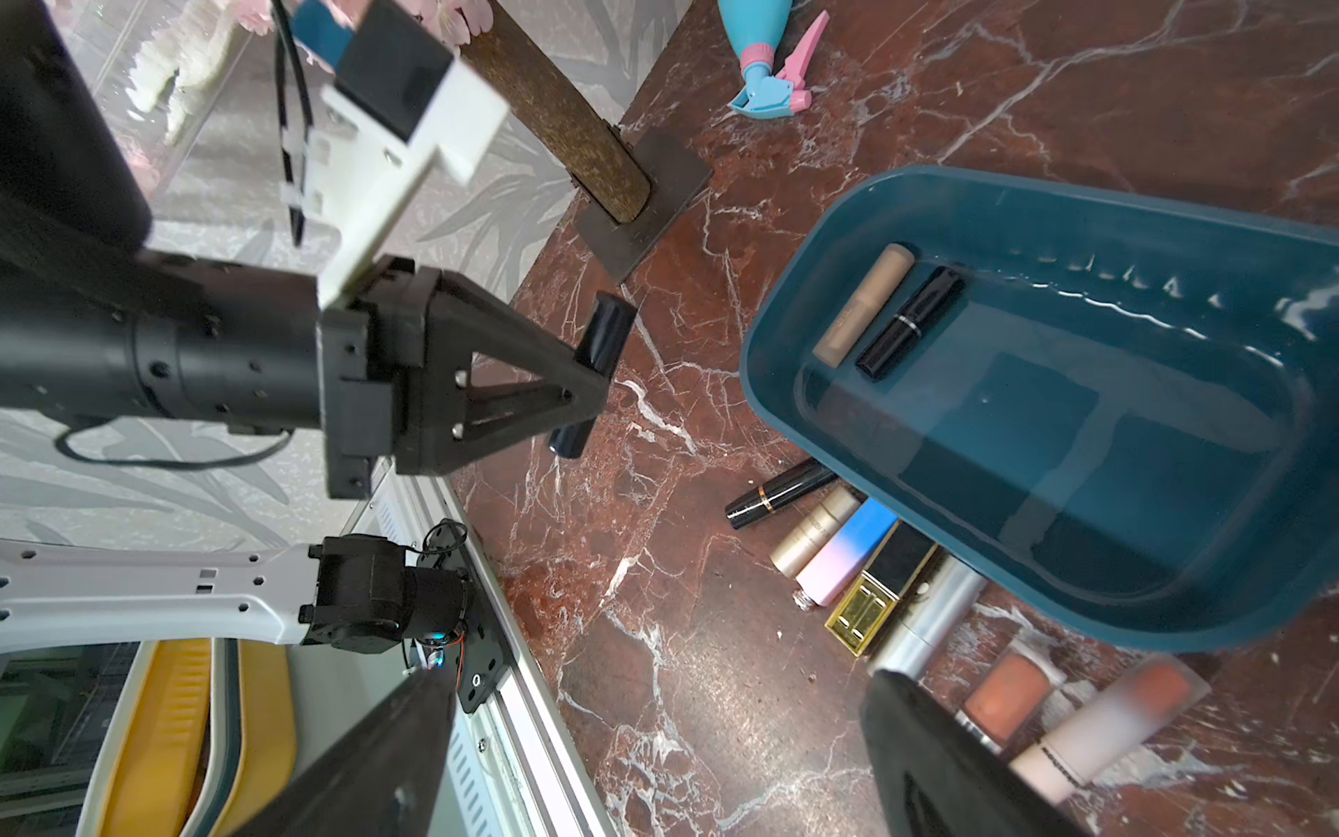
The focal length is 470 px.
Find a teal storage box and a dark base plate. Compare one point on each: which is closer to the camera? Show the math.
Teal storage box: pixel (1099, 431), depth ~ 24.0 cm
Dark base plate: pixel (621, 245), depth ~ 52.5 cm
Comparison: 24.0 < 52.5
Closer to the camera: teal storage box
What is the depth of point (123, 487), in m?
0.559
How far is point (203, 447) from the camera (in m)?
0.585
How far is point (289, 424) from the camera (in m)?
0.177
